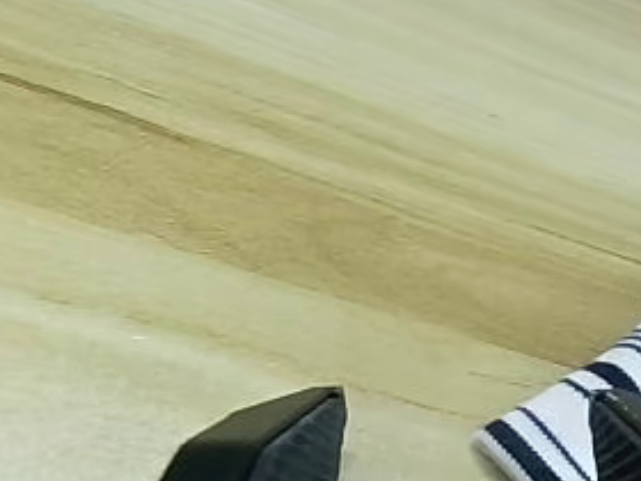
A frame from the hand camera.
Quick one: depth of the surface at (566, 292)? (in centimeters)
Around 13.4 centimeters.
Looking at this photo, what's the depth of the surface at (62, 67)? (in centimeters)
Around 16.1 centimeters.
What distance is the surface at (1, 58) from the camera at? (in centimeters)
Around 15.9 centimeters.
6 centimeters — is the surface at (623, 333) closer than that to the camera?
No.
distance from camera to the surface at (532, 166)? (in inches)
Around 6.5 inches.
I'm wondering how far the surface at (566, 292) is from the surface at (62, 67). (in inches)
Around 4.3 inches.
